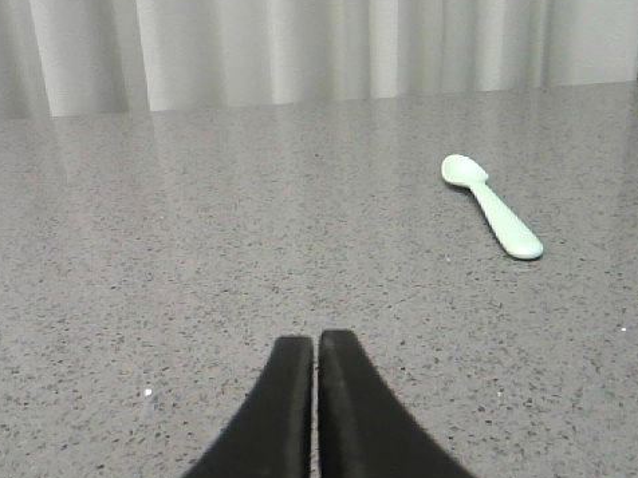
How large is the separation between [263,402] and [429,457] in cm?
2.4

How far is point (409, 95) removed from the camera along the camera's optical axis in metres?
0.79

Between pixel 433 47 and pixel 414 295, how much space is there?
0.51 metres

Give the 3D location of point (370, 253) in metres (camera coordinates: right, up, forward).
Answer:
(0.032, -0.009, 0.417)

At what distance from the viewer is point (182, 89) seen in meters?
0.78

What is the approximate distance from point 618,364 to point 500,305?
6.6 centimetres

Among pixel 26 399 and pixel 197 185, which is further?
pixel 197 185

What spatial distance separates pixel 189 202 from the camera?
50.8cm

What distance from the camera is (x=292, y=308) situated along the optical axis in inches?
14.27

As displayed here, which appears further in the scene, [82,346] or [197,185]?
[197,185]

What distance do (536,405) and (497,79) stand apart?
1.869 feet

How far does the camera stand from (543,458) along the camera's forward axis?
0.849 ft

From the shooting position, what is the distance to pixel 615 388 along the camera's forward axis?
29.2 centimetres

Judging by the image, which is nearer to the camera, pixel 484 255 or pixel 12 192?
pixel 484 255

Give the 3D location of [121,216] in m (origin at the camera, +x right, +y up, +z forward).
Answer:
(-0.146, 0.017, 0.492)

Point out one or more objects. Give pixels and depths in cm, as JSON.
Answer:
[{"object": "spoon", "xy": [493, 205], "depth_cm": 45.1}]

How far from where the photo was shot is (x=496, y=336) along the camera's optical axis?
13.03 inches

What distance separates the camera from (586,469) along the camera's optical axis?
9.95 inches
